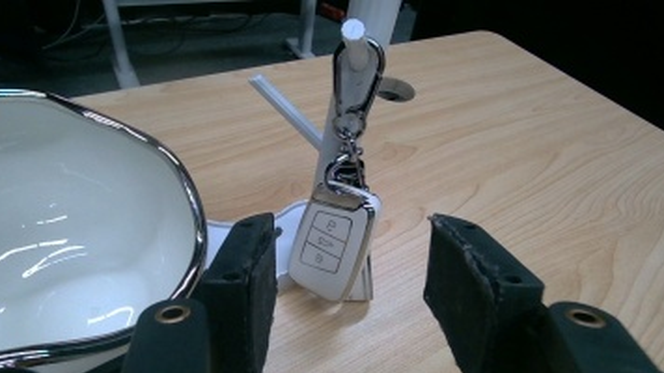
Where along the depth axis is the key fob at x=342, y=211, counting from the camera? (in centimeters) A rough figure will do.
20 centimeters
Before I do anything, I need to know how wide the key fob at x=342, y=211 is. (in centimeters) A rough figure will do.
4 centimeters
